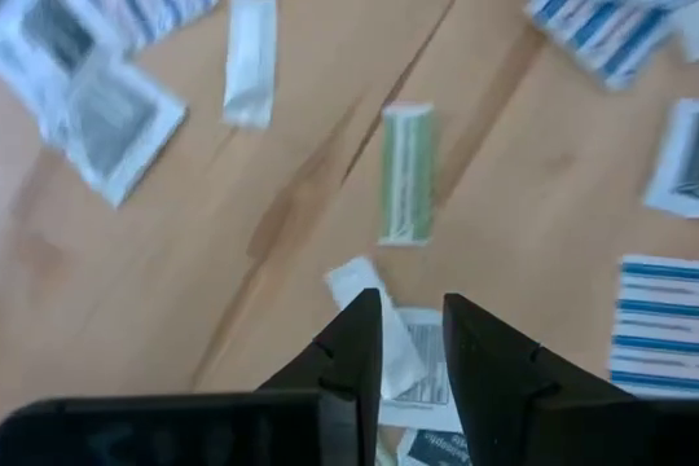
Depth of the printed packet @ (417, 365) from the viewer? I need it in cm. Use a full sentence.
The printed packet @ (417, 365) sits 18.8 centimetres from the camera.

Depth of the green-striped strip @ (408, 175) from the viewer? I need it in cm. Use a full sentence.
The green-striped strip @ (408, 175) sits 18.7 centimetres from the camera.

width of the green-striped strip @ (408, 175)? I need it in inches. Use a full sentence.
The physical width of the green-striped strip @ (408, 175) comes out to 0.9 inches.

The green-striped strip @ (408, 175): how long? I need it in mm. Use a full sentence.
The longest side of the green-striped strip @ (408, 175) is approximately 62 millimetres.

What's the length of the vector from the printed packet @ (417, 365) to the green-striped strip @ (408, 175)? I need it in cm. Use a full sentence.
Between the printed packet @ (417, 365) and the green-striped strip @ (408, 175), the distance is 8.5 centimetres.

